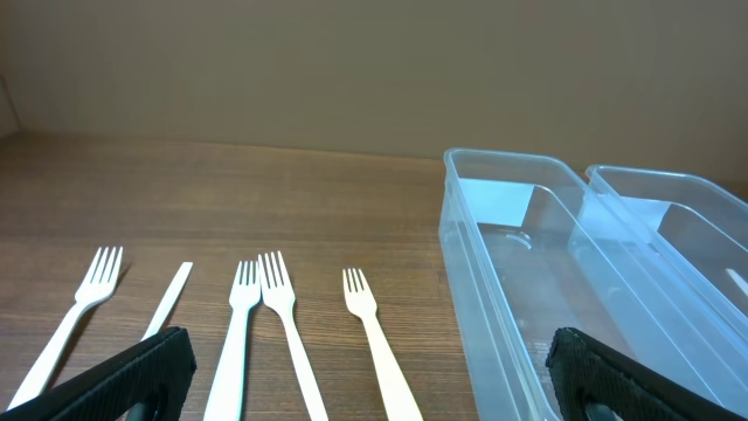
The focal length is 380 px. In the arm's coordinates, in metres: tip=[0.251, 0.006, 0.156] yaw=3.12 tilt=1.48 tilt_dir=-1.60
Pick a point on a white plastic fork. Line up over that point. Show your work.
White plastic fork: pixel (95, 291)
Going straight down, the gripper lands: below the picture
Error right in the picture ≈ -0.226 m
Error up in the picture ≈ 0.174 m
Picture right, in the arm's axes = (cos(yaw), sin(yaw)) = (cos(3.12), sin(3.12)) = (-1.000, 0.022)
Picture up, in the arm's axes = (-sin(yaw), cos(yaw)) = (-0.022, -1.000)
Move = error right * picture right + error up * picture up = -0.226 * (-1.000, 0.022) + 0.174 * (-0.022, -1.000) = (0.222, -0.179) m
Target = tip + move = (0.251, 0.006) + (0.222, -0.179) = (0.473, -0.173) m
Distance to move = sqrt(0.222^2 + (-0.179)^2) = 0.285 m
Lined up to begin with (within 0.02 m)? 0.285 >= 0.02, so no
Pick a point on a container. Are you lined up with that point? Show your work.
Container: pixel (552, 264)
Going straight down, the gripper lands: below the picture
Error right in the picture ≈ 0.208 m
Error up in the picture ≈ 0.259 m
Picture right, in the arm's axes = (cos(yaw), sin(yaw)) = (cos(3.12), sin(3.12)) = (-1.000, 0.022)
Picture up, in the arm's axes = (-sin(yaw), cos(yaw)) = (-0.022, -1.000)
Move = error right * picture right + error up * picture up = 0.208 * (-1.000, 0.022) + 0.259 * (-0.022, -1.000) = (-0.214, -0.254) m
Target = tip + move = (0.251, 0.006) + (-0.214, -0.254) = (0.037, -0.248) m
Distance to move = sqrt((-0.214)^2 + (-0.254)^2) = 0.332 m
Lined up (within 0.02 m)? 0.332 >= 0.02, so no
